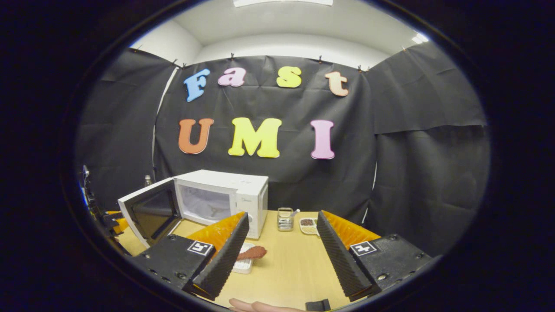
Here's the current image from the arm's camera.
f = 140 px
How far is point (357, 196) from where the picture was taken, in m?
It's 0.855 m away.

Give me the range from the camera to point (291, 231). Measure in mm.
Looks like 573 mm.

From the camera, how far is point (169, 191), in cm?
Its depth is about 47.0 cm.

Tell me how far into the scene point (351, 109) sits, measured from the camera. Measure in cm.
Around 86.2 cm.

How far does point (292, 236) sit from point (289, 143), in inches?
About 24.7 in, straight-line.

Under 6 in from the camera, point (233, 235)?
Yes

